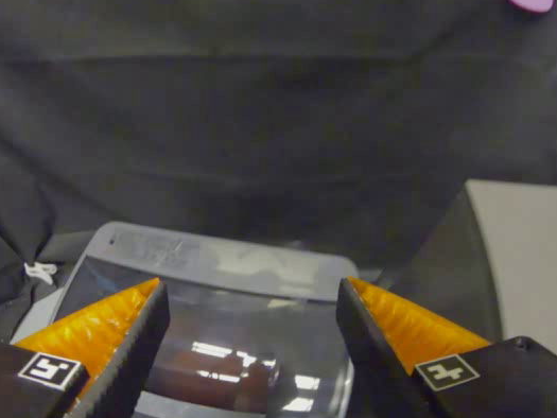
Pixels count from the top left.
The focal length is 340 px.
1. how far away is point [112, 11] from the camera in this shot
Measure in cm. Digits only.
39.4
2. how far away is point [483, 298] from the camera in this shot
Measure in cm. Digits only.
20.1
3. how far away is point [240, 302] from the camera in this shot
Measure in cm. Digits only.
40.7
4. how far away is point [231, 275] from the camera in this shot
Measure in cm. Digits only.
42.6
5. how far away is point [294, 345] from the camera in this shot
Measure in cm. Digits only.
36.9
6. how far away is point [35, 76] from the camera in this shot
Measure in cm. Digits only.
49.8
